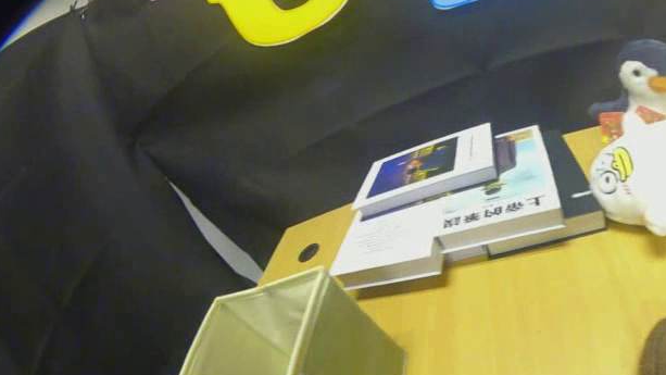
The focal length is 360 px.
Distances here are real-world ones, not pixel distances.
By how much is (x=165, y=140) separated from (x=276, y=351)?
83.4cm

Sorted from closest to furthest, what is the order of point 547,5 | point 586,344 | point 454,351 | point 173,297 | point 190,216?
point 586,344 < point 454,351 < point 547,5 < point 173,297 < point 190,216

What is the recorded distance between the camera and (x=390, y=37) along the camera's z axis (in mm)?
696

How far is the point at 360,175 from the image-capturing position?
0.892 metres

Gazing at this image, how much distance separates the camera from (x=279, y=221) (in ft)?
3.470

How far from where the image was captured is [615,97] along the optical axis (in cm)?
56.4

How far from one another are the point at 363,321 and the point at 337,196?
62.2 cm

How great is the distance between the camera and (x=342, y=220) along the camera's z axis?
815 mm

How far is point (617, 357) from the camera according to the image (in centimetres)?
21.0

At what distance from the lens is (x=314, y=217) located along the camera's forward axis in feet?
3.056

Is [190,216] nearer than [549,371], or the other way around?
[549,371]

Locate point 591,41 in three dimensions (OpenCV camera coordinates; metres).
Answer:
(0.460, -0.380, 0.529)

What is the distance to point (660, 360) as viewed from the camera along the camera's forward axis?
14.4cm

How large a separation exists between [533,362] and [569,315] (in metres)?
0.071

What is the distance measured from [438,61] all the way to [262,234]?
2.487 feet

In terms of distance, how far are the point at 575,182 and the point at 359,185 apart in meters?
0.567

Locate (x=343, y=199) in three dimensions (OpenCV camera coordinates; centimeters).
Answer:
(2.8, 3.6, 94.7)

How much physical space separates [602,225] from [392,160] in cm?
40.2

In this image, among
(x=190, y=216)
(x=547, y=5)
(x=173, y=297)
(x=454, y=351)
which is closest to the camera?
(x=454, y=351)

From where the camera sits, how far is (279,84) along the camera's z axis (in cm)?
82.6

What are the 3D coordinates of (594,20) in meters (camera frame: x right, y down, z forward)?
(0.449, -0.430, 0.500)

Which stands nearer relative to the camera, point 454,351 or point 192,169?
point 454,351

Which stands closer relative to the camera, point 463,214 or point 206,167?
point 463,214
